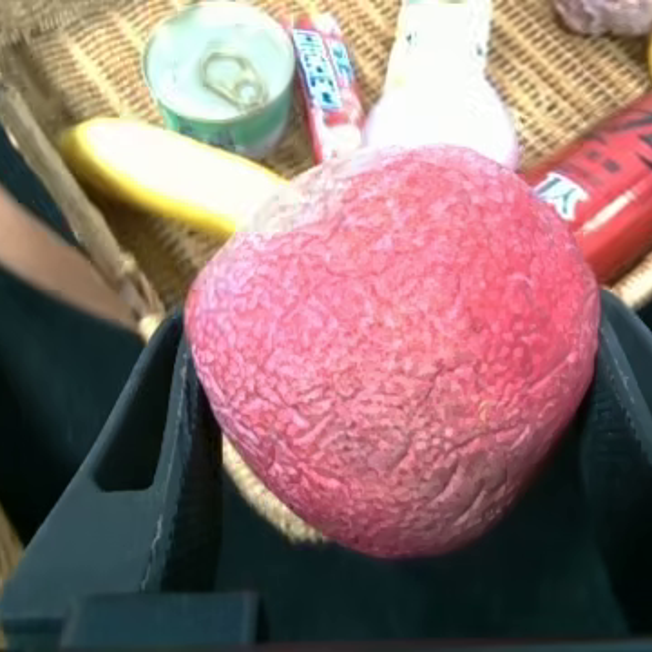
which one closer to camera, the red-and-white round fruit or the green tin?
the red-and-white round fruit
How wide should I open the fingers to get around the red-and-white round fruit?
6.2 centimeters
